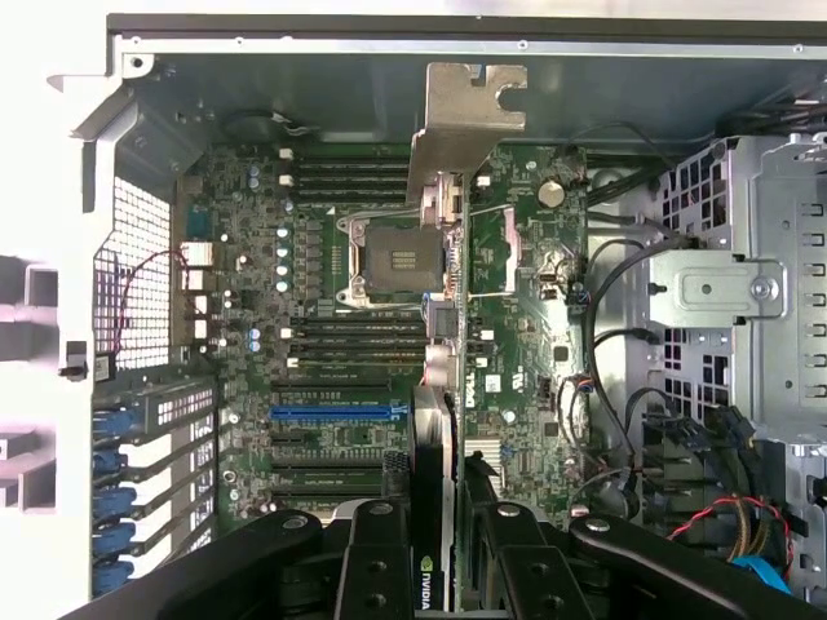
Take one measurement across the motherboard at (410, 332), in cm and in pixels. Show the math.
Actual span: about 28.4 cm
Edge pixels: (206, 339), (578, 328)
Span in pixels = sqrt((578 - 206)^2 + (339 - 328)^2) = 372 px
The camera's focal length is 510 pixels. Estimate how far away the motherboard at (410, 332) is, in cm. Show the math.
Depth = focal length * actual span / span in pixels = 510 * 28.4 / 372 = 38.9 cm
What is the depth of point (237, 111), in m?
0.335
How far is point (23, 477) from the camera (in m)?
0.362
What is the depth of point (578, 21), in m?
0.245
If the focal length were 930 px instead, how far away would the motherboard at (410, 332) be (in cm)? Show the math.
Depth = focal length * actual span / span in pixels = 930 * 28.4 / 372 = 71.0 cm
